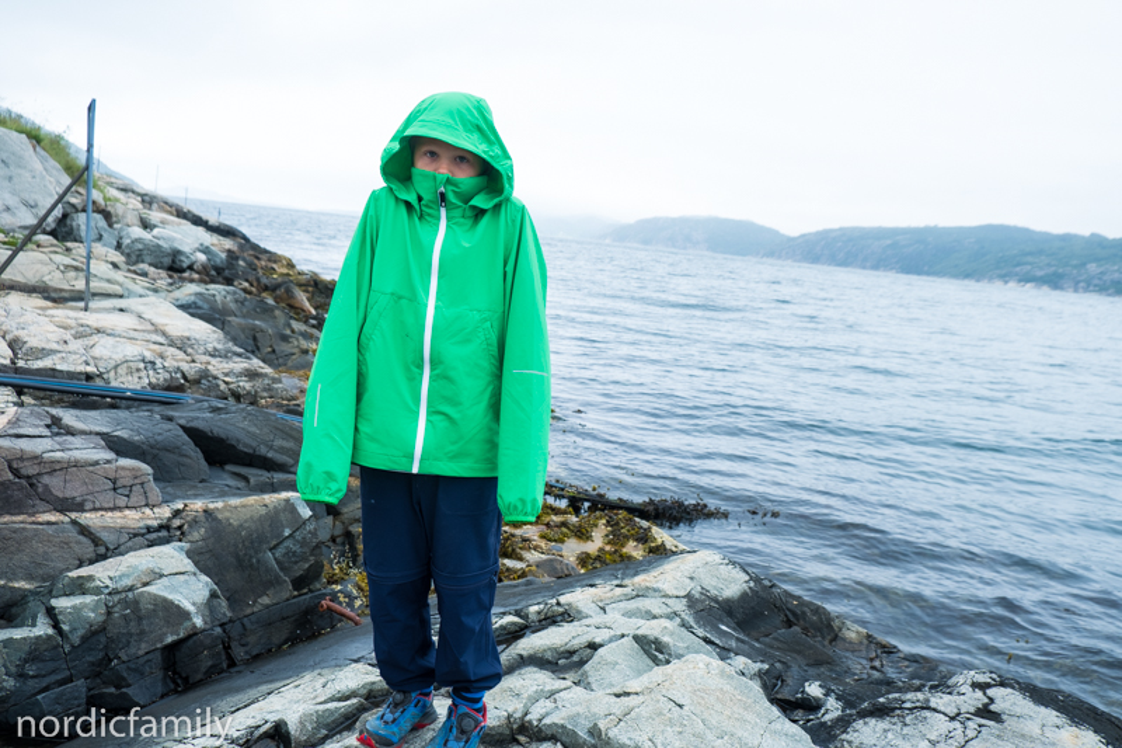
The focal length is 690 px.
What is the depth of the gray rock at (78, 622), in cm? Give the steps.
Opposite edges: (52, 612), (106, 612)
Actual size ≈ 28.2 cm
Size in the image = 106 - 52 = 54 px
Depth = focal length × actual size / size in the image = 690 × 28.2 / 54 = 360.3 cm
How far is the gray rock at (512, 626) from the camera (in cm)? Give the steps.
Opposite edges: (493, 633), (527, 623)
Actual size ≈ 21.9 cm
Size in the image = √((527 - 493)² + (633 - 623)²) = 35 px
Depth = focal length × actual size / size in the image = 690 × 21.9 / 35 = 431.7 cm
